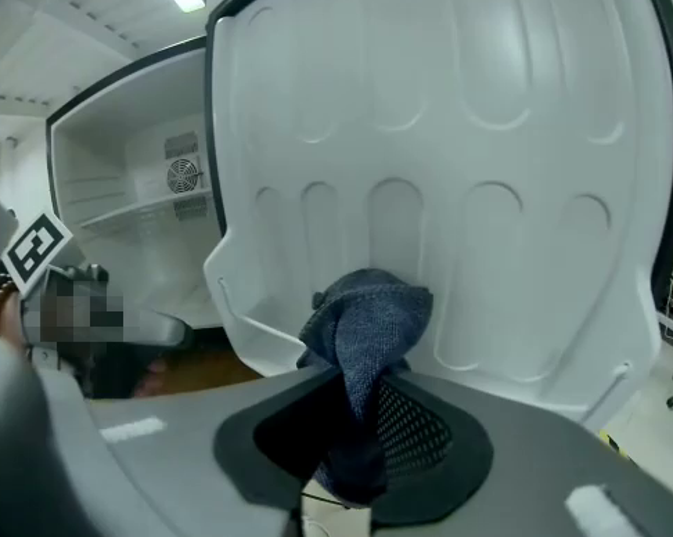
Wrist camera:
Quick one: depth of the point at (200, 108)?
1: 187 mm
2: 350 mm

2

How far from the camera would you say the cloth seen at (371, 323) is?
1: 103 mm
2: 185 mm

1

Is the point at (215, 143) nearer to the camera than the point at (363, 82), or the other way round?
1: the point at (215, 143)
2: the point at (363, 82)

2

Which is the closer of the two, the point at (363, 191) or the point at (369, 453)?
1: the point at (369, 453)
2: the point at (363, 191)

1

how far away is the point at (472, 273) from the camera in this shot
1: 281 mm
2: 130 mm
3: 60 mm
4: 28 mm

2

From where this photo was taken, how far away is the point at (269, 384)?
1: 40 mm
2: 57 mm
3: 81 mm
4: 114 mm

3

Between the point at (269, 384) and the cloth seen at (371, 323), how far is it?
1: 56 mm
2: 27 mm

1

